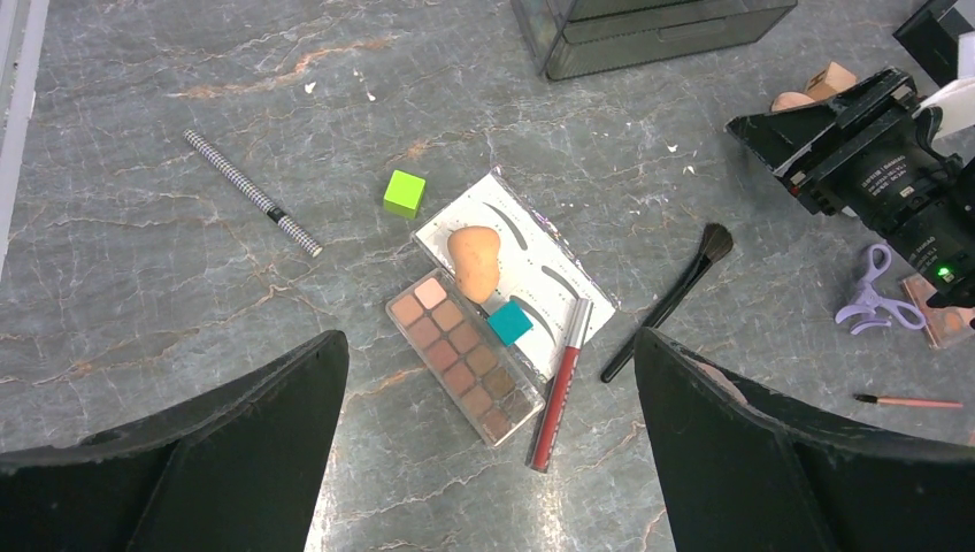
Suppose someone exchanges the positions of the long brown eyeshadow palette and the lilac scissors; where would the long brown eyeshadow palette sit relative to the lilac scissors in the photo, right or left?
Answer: Right
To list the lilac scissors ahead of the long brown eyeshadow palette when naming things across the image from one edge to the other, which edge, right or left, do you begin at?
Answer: Right
